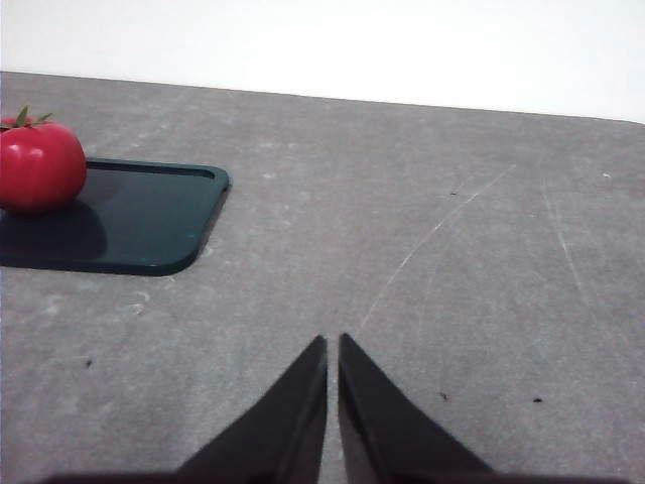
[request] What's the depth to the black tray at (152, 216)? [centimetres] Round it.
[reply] ~37 cm
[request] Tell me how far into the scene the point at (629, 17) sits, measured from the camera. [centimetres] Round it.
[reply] ~62 cm
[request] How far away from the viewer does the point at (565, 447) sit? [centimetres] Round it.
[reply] ~23 cm
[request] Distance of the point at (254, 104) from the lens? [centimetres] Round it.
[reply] ~64 cm
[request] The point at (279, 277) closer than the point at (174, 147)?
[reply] yes
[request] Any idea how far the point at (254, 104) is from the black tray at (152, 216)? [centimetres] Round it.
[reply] ~32 cm
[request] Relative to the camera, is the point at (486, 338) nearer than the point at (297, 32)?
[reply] yes
